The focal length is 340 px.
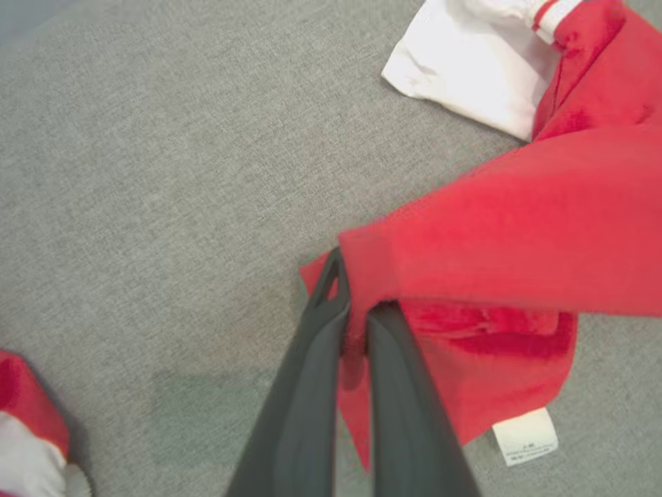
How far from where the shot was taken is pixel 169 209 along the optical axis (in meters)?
0.166

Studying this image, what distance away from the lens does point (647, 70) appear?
156 millimetres

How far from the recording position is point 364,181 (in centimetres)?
17.0

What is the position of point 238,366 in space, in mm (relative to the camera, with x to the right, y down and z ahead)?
(-43, 56, 163)

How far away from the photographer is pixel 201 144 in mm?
168

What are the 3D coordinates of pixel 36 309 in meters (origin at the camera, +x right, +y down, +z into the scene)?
(-0.141, 0.029, 0.163)

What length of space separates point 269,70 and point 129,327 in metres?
0.144

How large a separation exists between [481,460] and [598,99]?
191mm

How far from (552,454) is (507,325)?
79 millimetres

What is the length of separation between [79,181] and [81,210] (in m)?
0.014

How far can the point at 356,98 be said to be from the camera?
0.565 ft

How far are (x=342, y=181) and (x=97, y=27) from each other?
153 mm

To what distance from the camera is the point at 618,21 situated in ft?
0.523

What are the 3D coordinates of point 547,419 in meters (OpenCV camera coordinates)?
(0.107, 0.084, 0.162)

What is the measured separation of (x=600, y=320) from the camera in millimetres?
170

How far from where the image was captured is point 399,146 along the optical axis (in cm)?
17.2

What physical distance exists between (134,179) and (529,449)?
9.18 inches

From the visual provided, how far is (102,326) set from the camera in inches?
6.41
